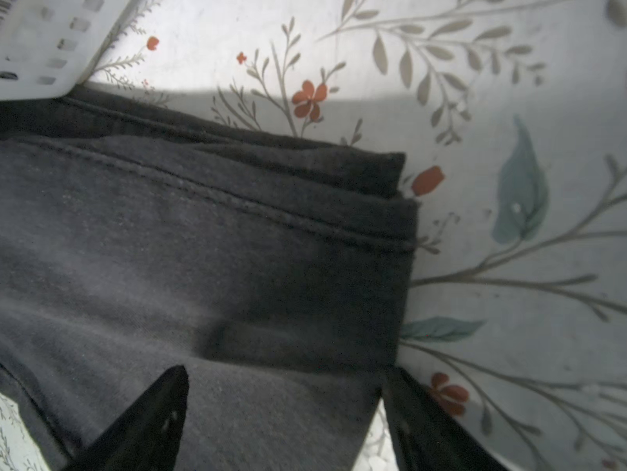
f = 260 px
gripper approach distance the white perforated plastic basket at <3, 50>: 0.06 meters.
lateral correction for the white perforated plastic basket at <3, 50>: Left.
Vertical fingertip aim correction toward the white perforated plastic basket at <3, 50> (wrist cam): Up.
